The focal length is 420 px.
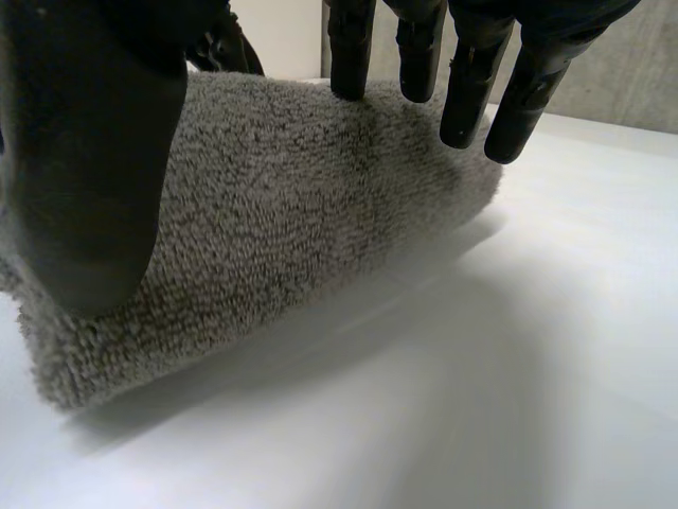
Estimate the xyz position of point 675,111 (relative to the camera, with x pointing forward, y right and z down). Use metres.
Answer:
(0.517, 0.425, -0.174)

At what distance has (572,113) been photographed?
23.46 inches

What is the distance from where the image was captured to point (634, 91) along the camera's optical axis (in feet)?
1.77

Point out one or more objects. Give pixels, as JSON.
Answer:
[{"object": "towel", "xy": [287, 191]}]

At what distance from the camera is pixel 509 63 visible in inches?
25.01

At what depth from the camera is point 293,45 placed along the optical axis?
807 millimetres

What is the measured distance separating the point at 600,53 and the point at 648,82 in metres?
0.07

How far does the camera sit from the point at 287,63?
811 millimetres

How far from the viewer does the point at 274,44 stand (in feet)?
2.54

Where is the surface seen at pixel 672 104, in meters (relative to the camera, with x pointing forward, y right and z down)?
(0.518, 0.422, -0.183)

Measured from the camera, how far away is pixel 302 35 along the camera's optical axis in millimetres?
814

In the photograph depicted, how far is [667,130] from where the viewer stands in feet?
1.73
